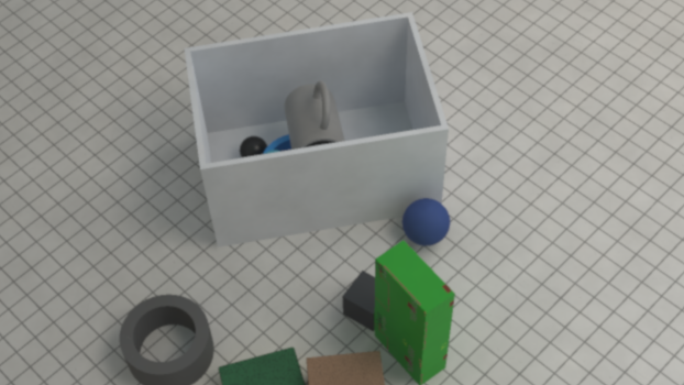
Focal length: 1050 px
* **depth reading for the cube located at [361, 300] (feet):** 4.2
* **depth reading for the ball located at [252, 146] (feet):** 4.7
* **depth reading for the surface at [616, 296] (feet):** 4.3
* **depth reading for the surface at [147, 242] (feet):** 4.5
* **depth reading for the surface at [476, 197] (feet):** 4.6
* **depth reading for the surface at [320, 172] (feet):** 4.2
